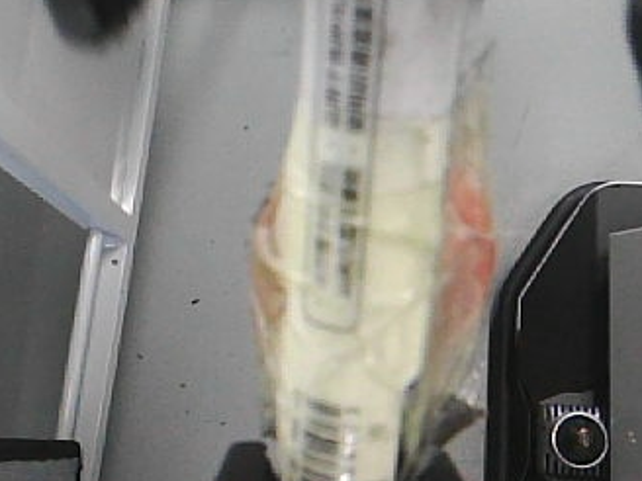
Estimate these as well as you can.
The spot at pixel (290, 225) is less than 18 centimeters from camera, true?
yes
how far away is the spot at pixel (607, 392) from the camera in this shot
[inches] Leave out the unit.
35.3
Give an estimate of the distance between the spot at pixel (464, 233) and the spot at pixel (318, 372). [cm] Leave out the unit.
2.0
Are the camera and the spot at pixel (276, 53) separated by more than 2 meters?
no
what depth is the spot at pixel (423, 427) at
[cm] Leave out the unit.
10.1
